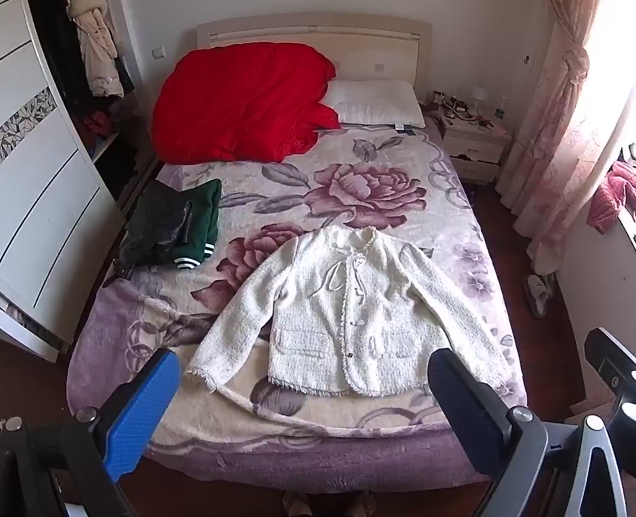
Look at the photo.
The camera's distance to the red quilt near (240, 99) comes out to 119.6 cm.
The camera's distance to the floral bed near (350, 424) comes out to 65.7 cm.
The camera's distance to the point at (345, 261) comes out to 94.1 cm.
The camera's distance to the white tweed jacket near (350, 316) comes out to 82.4 cm.
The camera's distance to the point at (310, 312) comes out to 84.0 cm.
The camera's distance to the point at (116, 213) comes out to 153.9 cm.
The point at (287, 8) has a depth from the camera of 128.8 cm.
